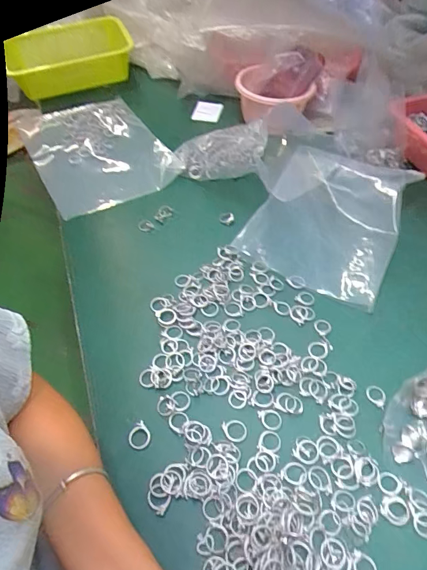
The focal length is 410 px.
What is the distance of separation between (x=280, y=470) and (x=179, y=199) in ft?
1.47

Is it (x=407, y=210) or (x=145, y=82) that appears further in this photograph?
(x=145, y=82)

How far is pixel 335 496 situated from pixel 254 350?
177 millimetres

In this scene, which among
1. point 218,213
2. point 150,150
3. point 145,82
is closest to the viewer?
point 218,213

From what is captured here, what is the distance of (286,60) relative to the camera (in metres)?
0.80

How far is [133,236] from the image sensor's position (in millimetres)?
651

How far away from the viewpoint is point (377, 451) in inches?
16.96

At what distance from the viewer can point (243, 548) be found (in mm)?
366

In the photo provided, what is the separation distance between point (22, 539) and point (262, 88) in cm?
85.1

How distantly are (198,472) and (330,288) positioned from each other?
0.30 m

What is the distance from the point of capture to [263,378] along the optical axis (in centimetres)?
47.7

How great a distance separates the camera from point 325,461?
42.3 centimetres

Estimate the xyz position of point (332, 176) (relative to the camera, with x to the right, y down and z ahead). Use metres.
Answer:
(0.204, -0.185, 0.701)

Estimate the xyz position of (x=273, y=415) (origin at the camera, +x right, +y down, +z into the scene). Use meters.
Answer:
(0.066, 0.144, 0.453)

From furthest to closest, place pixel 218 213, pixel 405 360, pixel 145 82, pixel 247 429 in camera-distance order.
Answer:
pixel 145 82
pixel 218 213
pixel 405 360
pixel 247 429

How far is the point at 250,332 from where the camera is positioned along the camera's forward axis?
52.1 centimetres

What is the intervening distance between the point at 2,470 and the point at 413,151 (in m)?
0.75

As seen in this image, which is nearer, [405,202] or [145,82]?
[405,202]

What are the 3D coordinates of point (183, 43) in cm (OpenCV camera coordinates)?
(-6.5, -53.2, 90.2)

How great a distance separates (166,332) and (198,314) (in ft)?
0.16

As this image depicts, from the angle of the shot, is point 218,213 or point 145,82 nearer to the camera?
point 218,213

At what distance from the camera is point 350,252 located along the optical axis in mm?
590

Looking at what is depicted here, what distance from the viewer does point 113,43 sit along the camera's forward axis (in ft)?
3.11
